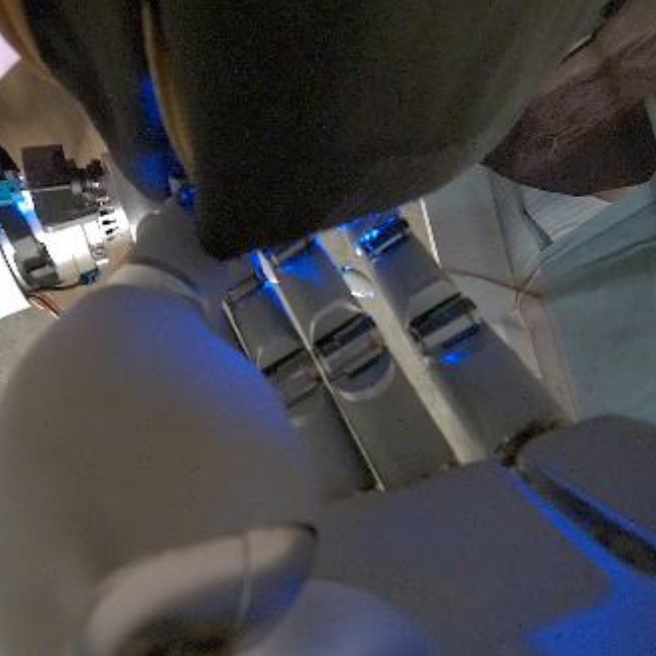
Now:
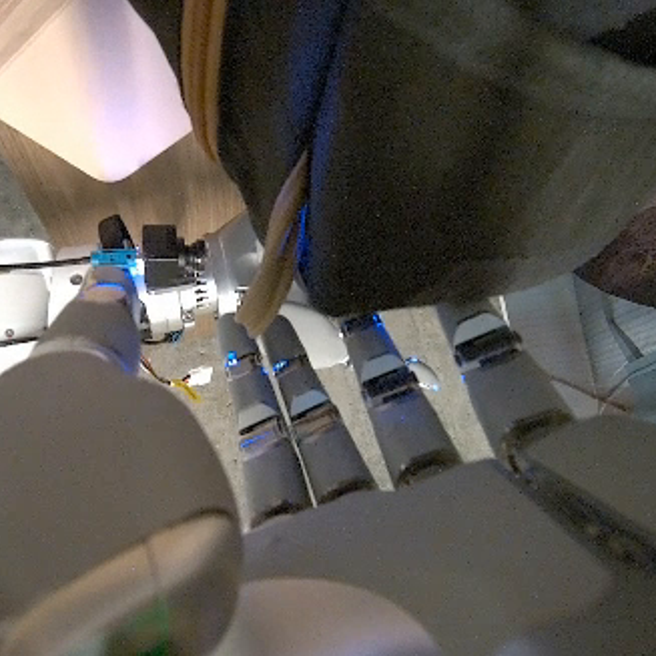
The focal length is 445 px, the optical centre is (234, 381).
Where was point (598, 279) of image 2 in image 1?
[509, 170]
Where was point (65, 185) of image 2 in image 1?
out of view
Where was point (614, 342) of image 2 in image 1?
[527, 232]
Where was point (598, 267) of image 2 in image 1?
[510, 157]
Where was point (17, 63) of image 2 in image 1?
out of view
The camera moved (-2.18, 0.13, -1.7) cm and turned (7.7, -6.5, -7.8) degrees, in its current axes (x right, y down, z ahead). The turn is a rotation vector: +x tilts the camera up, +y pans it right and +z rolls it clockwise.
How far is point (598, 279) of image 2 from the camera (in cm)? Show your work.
In image 1: (509, 170)
Lens distortion: small, but non-square pixels can throw off triangulation
Estimated depth ≈ 62.3 cm
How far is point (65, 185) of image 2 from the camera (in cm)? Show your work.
In image 1: out of view, so can't triangulate
Estimated depth ≈ 33.8 cm
